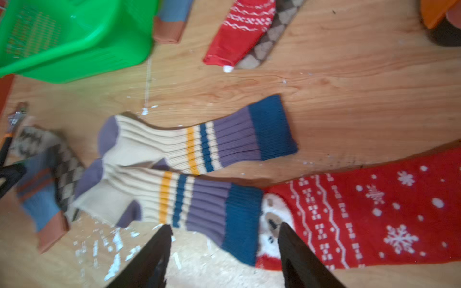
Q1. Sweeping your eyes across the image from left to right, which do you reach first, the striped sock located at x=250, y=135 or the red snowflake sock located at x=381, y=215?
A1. The striped sock.

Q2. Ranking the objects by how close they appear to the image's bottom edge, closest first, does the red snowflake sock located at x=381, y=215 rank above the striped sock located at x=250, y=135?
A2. Yes.

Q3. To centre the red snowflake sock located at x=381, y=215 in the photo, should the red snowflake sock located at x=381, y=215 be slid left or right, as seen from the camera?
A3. Left.

